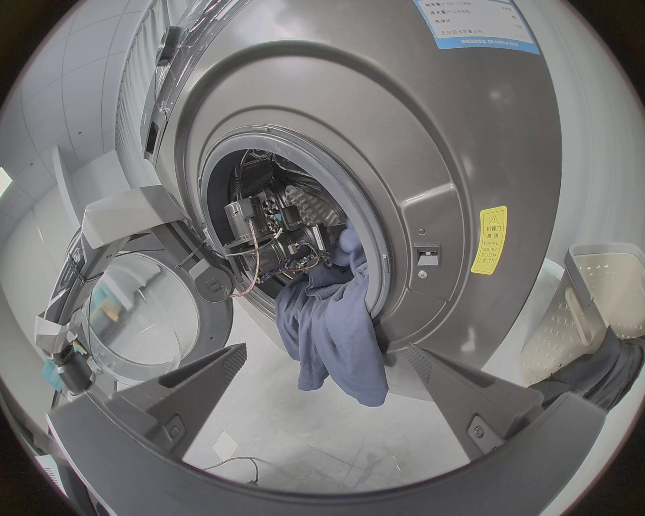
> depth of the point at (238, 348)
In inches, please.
3.4 in
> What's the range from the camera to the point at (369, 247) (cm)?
15.3 cm
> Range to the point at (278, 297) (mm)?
360 mm
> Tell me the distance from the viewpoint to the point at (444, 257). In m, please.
0.125 m
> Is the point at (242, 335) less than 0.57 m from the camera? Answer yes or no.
no
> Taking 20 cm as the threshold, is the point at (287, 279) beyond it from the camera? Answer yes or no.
yes
